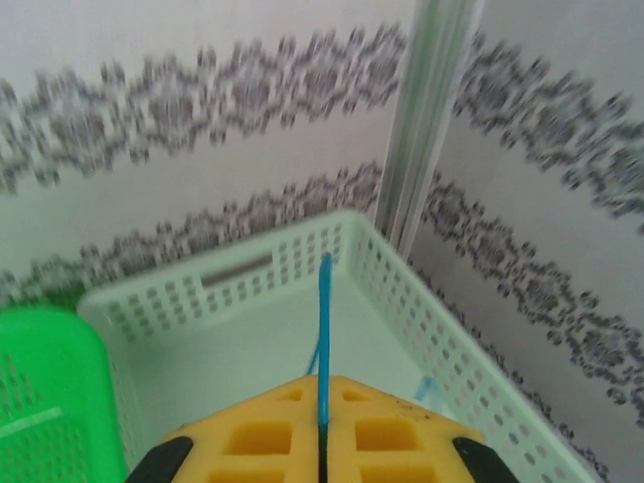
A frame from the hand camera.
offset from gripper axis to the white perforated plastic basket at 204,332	left by 11.1 cm / down by 16.5 cm
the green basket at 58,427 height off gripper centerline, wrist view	down by 19.0 cm
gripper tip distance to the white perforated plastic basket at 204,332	30.7 cm
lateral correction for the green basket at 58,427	left
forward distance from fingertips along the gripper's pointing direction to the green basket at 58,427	14.7 cm
